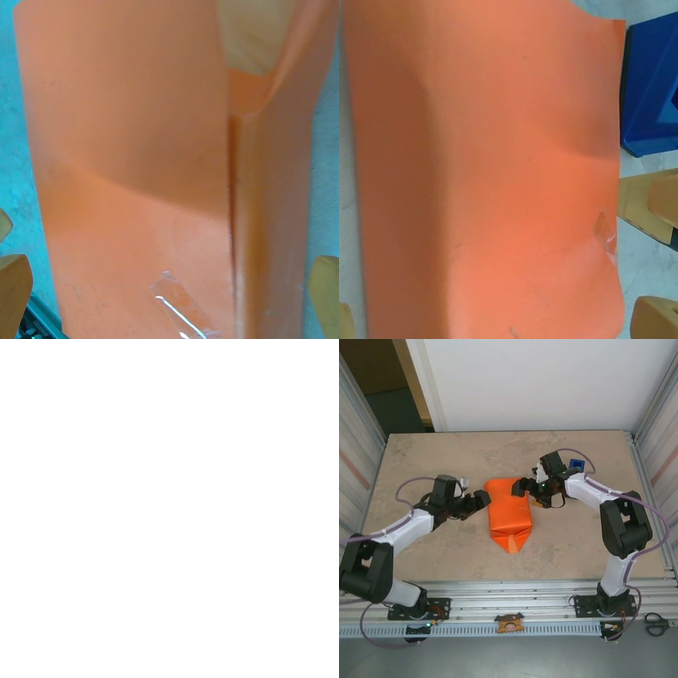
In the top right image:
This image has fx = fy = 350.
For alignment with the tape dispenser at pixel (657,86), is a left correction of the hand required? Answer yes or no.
no
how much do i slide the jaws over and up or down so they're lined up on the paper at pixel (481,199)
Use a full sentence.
Lining the jaws up with the paper at pixel (481,199) requires a translation of 0.003m to the left and 0.007m up.
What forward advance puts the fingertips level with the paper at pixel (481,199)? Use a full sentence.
For the fingertips to be even with the paper at pixel (481,199), the arm must advance 0.053m.
